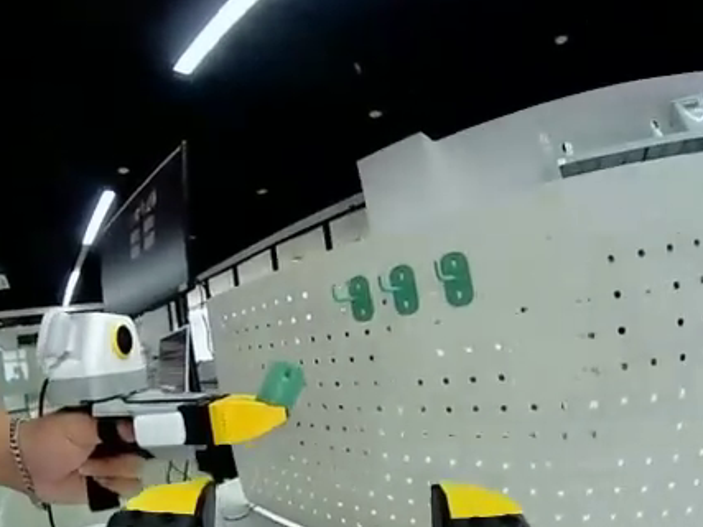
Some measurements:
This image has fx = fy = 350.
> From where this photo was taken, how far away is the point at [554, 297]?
23.1 cm
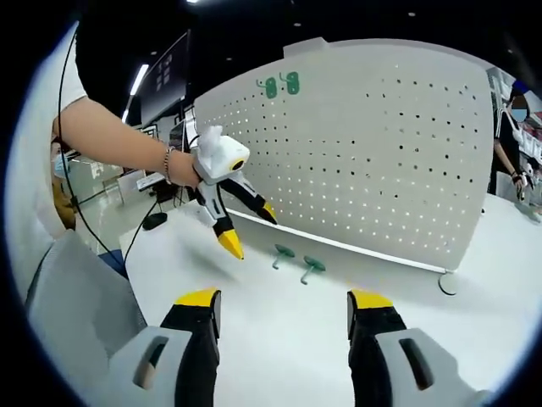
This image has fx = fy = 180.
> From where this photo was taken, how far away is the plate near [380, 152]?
23.4 cm
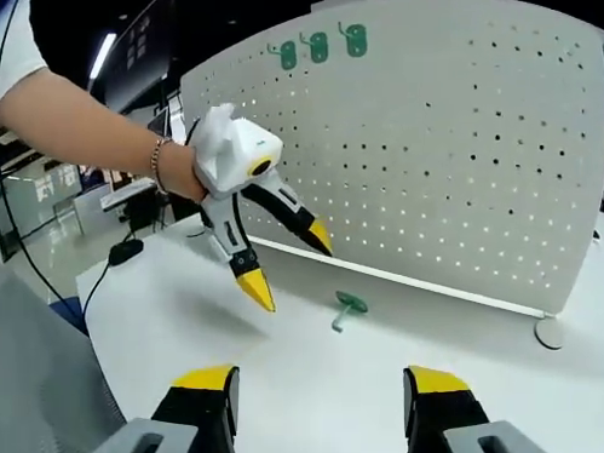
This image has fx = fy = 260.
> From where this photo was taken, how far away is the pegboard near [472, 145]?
21.4 cm
